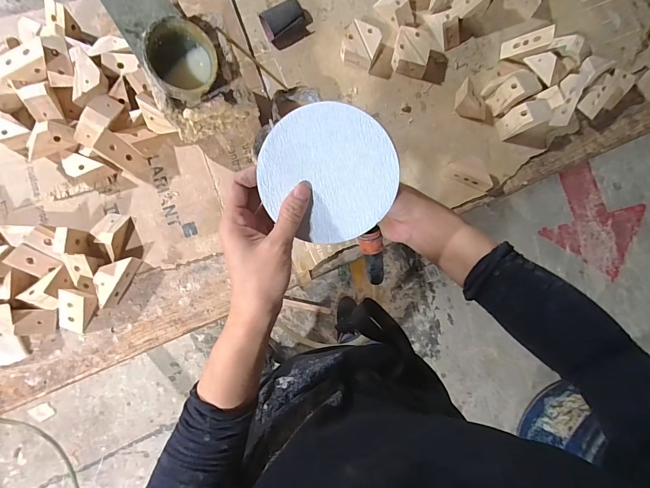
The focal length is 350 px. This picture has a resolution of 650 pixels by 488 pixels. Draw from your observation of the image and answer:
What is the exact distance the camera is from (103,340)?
54.3cm

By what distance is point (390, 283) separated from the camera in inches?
54.55

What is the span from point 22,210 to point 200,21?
0.415m

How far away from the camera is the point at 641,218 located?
148.9 centimetres

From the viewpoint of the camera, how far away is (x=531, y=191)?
4.789 ft

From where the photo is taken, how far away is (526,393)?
1.285 meters

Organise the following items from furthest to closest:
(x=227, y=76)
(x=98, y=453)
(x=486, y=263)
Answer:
(x=98, y=453) → (x=227, y=76) → (x=486, y=263)

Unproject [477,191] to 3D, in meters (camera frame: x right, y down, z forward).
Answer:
(0.262, -0.091, 0.599)

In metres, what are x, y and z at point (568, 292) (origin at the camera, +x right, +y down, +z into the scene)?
(0.231, 0.046, 0.330)

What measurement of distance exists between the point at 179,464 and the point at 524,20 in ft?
2.862

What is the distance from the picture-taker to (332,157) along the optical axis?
0.996 feet

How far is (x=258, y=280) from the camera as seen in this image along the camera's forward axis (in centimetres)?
28.6

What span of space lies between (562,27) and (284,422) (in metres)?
0.850

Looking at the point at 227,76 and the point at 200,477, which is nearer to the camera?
the point at 200,477

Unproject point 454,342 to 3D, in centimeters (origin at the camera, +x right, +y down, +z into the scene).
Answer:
(50.0, 38.0, 134.0)

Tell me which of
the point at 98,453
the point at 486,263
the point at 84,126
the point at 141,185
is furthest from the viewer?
the point at 98,453

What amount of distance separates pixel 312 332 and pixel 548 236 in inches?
41.79

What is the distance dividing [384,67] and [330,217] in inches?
17.51

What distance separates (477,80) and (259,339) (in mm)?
623

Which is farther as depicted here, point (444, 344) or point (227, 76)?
point (444, 344)

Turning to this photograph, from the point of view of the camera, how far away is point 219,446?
0.968ft

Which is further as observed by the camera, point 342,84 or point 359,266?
point 359,266

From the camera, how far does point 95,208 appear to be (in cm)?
56.7
